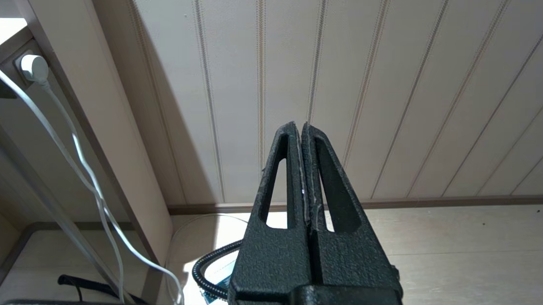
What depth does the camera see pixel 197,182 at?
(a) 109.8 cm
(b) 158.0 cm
a
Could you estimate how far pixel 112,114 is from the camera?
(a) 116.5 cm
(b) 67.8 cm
b
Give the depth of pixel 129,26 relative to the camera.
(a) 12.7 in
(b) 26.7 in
b
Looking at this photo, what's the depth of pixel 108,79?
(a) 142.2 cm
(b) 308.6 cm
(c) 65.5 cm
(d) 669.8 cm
c
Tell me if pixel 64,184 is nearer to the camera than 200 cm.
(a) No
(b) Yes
b
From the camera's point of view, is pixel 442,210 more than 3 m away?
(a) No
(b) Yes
a
